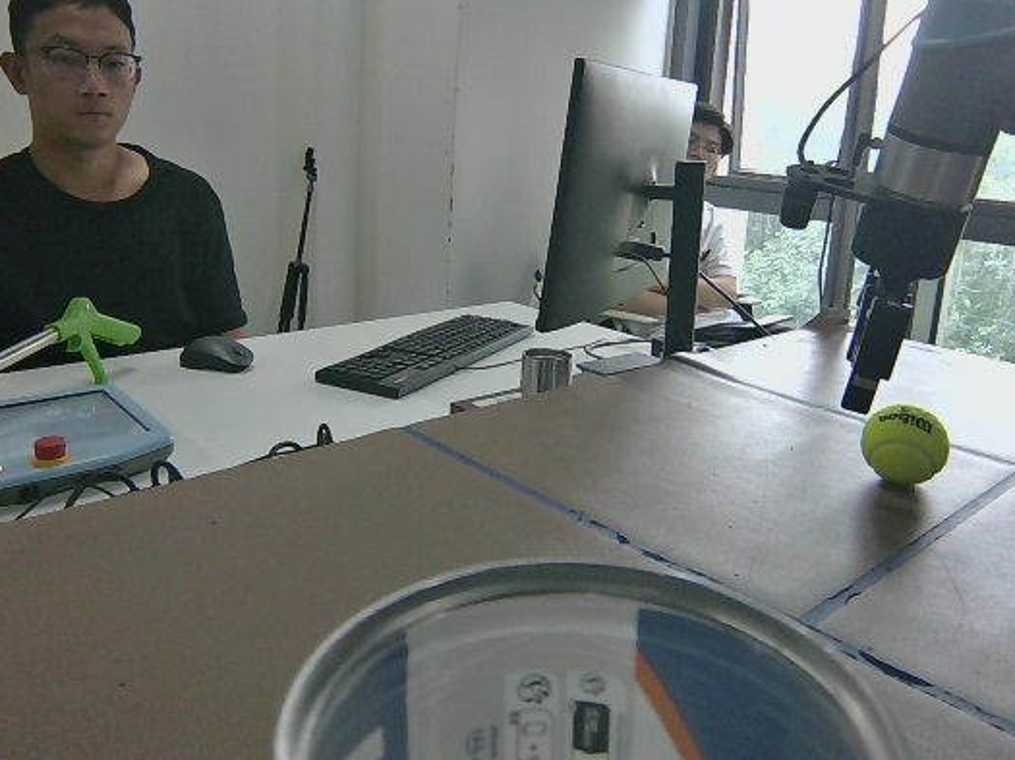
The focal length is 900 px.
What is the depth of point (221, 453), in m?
0.966
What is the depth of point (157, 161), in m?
1.442
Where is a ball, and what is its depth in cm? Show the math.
Location: (903, 441)
Opposite edges: (904, 405), (904, 484)
Size in pixels = 484 - 405 = 79 px
Real size ≈ 6.5 cm
Distance = focal length · real size / size in pixels = 900 · 6.5 / 79 = 74.1 cm
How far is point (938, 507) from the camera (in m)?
0.708
